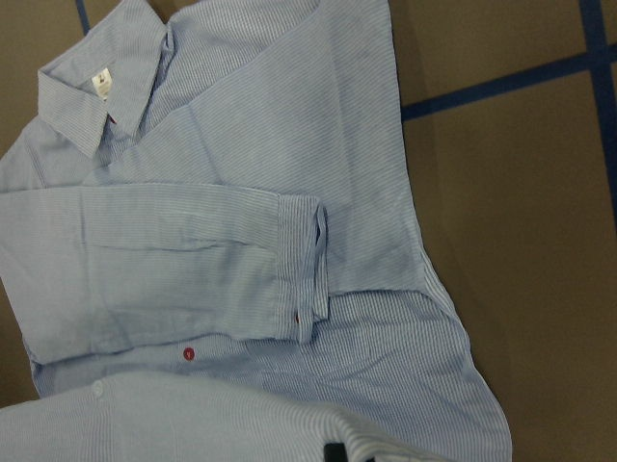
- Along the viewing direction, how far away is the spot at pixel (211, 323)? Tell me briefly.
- Close to 41.4 cm.
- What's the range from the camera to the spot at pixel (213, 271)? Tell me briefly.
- 40.6 cm from the camera.
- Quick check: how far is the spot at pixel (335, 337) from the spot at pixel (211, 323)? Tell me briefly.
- Just about 12.4 cm.
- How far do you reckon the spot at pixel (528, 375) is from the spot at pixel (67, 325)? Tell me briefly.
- Close to 48.0 cm.
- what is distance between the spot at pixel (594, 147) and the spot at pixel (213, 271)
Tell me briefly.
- Best guess: 30.6 cm.
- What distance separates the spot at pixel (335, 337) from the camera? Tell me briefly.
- About 36.0 cm.
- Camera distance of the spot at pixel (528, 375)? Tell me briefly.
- I'd say 30.2 cm.
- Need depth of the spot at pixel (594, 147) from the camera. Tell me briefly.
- Roughly 26.2 cm from the viewpoint.
